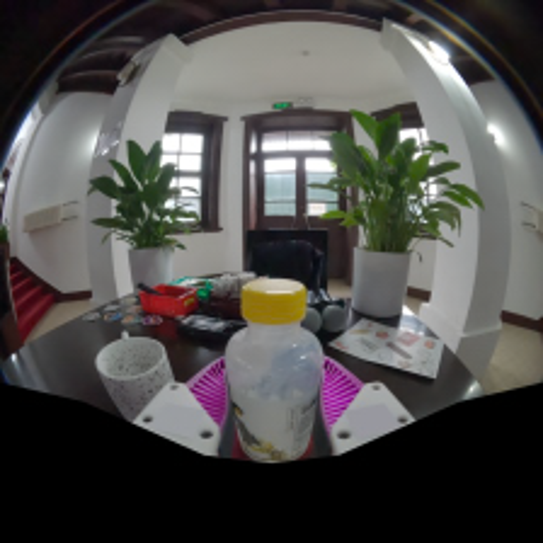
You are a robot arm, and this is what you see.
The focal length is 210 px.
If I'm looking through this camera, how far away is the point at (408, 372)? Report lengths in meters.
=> about 0.248 meters
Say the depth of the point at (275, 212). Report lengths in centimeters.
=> about 342.8 centimeters
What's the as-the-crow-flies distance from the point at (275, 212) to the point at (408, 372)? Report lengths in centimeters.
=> about 337.8 centimeters
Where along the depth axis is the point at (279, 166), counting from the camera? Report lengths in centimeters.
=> about 324.8 centimeters
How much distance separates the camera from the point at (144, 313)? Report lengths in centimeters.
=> about 47.1 centimeters
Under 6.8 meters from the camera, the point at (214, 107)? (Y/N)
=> Y
